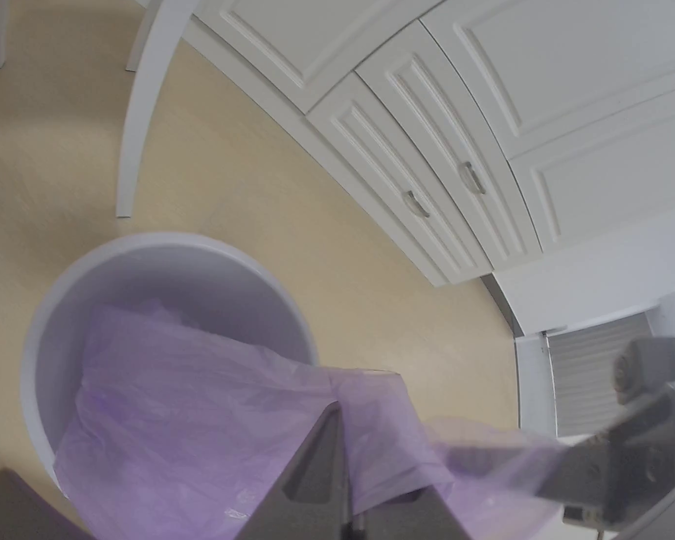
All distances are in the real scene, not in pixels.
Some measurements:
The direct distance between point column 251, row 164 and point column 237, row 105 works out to 20 centimeters.
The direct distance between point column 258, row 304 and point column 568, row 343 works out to 704 centimeters.
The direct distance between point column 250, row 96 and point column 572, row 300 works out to 236 centimeters.
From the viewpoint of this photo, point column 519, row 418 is 160 centimeters away.
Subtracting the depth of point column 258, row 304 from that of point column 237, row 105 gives 34 centimeters.
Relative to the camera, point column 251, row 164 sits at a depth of 56 centimeters.
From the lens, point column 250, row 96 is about 61 centimeters away.
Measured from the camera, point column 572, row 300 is 150 centimeters away.
